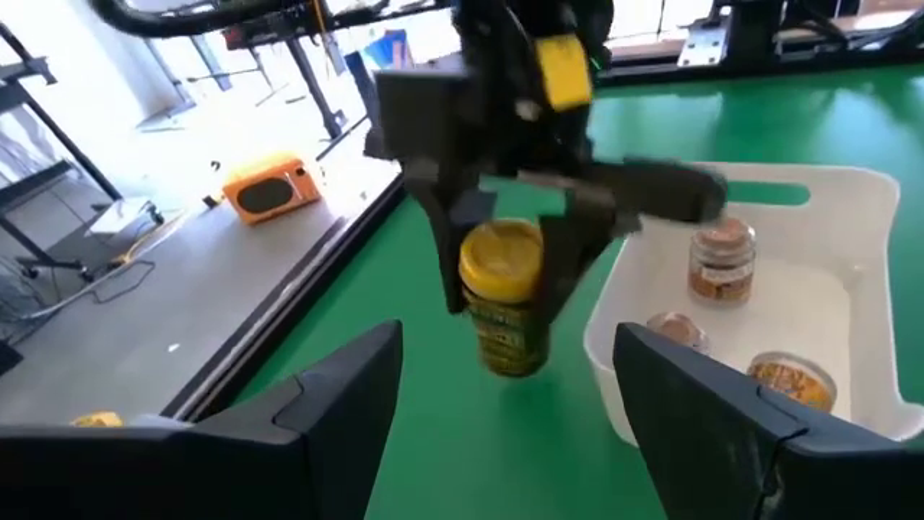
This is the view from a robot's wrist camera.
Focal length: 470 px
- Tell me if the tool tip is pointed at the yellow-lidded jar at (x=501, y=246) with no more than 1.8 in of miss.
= yes
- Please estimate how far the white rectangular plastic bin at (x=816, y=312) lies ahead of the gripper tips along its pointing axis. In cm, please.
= 18.6
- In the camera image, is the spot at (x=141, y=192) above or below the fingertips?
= above
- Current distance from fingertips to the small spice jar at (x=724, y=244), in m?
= 0.253
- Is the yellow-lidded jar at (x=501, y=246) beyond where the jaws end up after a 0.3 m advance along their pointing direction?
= no
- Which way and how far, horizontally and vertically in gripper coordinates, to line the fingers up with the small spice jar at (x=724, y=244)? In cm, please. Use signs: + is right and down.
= +15.8, +3.6
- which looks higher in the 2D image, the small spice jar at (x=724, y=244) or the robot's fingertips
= the small spice jar at (x=724, y=244)
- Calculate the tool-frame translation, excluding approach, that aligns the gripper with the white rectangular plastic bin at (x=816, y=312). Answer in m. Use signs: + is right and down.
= +0.224, +0.081
